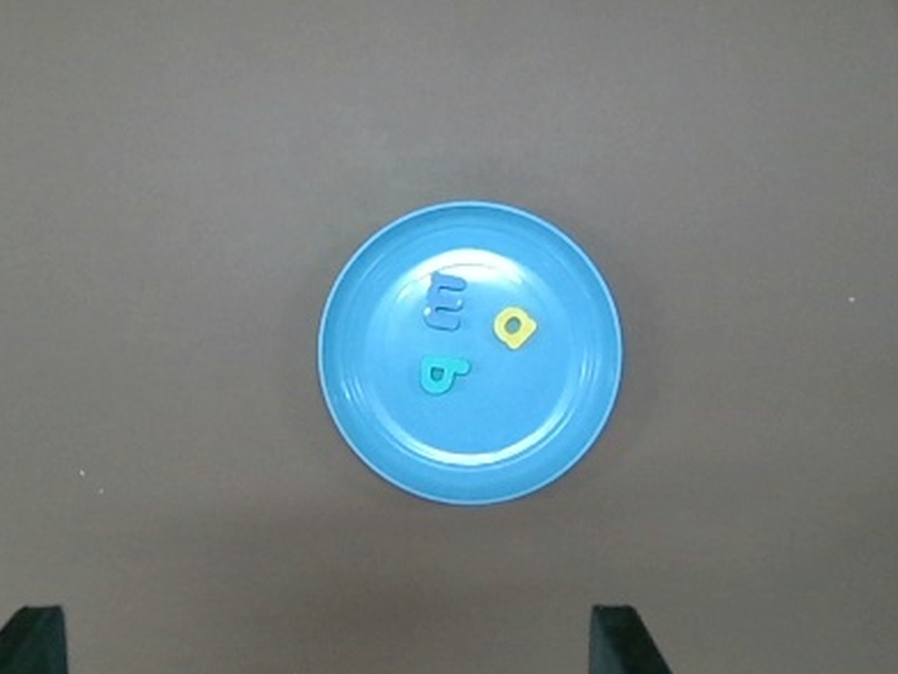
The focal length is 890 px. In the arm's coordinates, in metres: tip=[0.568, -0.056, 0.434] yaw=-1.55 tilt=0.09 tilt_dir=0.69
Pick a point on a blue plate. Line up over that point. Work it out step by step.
Blue plate: at (392, 418)
Going straight down, the gripper lands at: (408, 368)
Gap right in the picture ≈ -0.012 m
Gap up in the picture ≈ -0.033 m
Picture right, in the arm's axes = (cos(yaw), sin(yaw)) = (cos(-1.55), sin(-1.55)) = (0.021, -1.000)
Picture up, in the arm's axes = (-sin(yaw), cos(yaw)) = (1.000, 0.021)
Move = gap right · picture right + gap up · picture up = -0.012 · (0.021, -1.000) + (-0.033) · (1.000, 0.021) = (-0.033, 0.011) m
Target = tip + move = (0.568, -0.056) + (-0.033, 0.011) = (0.535, -0.045) m
Length of the move = √((-0.033)² + 0.011²) = 0.035 m
Lined up already (within 0.02 m)? 0.035 ≥ 0.02, so no
